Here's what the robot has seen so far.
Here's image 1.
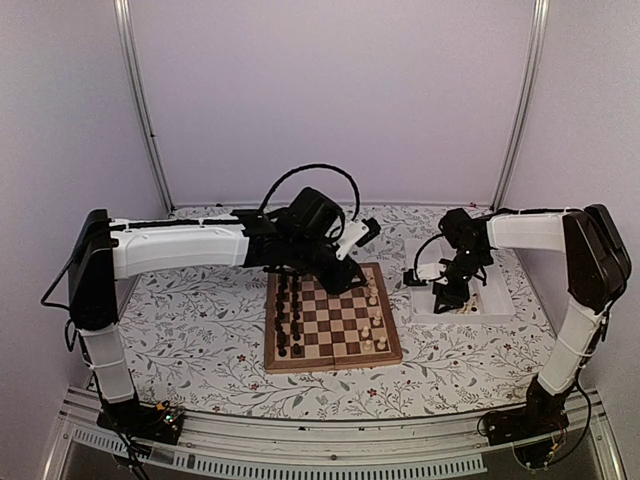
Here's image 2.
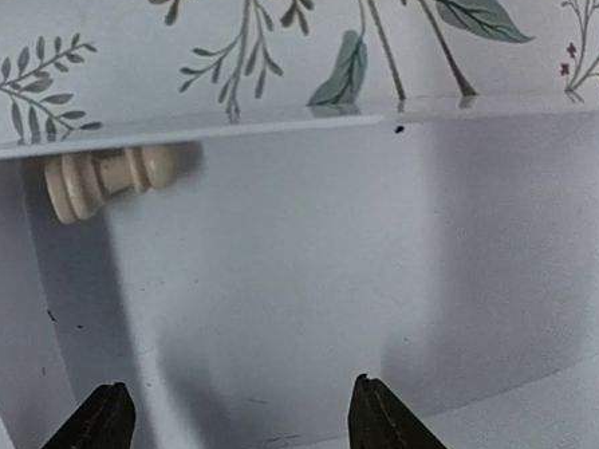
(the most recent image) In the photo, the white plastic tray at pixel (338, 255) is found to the right of the gripper.
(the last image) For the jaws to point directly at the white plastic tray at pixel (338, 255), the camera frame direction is up.
